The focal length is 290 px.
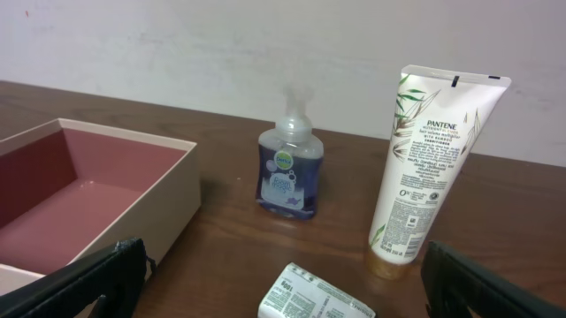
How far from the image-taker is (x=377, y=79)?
53.7 cm

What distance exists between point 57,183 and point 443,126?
445 millimetres

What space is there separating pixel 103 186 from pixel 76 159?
0.049 m

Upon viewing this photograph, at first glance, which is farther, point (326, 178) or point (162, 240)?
point (326, 178)

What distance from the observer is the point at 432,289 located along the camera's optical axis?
8.8 centimetres

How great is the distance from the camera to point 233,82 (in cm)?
60.3

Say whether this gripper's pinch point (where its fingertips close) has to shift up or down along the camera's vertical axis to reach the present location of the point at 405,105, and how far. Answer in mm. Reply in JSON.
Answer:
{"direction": "up", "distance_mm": 77}

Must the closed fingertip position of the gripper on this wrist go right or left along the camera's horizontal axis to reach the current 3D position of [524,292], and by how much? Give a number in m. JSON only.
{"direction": "right", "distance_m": 0.054}

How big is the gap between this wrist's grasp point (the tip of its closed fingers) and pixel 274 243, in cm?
24.7

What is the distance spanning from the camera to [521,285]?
12.12 inches

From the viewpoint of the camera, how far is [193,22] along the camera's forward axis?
0.561m

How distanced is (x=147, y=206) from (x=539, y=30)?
0.614 m

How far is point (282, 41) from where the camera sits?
1.779 feet

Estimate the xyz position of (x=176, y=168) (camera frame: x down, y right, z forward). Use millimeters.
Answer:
(11, -105, 291)

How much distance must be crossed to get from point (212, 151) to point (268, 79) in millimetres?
192

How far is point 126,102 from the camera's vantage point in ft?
2.188

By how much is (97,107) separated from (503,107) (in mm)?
814

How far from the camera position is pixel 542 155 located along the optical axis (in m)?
0.542

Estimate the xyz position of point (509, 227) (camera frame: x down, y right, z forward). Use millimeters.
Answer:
(97, 318, 394)

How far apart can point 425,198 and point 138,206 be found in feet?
0.808

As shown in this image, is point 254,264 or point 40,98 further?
point 40,98

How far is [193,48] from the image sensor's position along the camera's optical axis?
0.586 meters

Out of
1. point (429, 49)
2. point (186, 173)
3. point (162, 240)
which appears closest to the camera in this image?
point (162, 240)

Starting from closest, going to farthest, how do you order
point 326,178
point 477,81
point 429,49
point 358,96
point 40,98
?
1. point 477,81
2. point 326,178
3. point 429,49
4. point 358,96
5. point 40,98

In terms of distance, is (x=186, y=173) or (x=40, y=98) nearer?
(x=186, y=173)

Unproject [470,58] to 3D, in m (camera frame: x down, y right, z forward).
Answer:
(-0.170, 0.326, 0.487)

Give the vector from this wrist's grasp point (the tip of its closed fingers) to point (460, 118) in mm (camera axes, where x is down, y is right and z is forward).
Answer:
(-65, 139, 125)
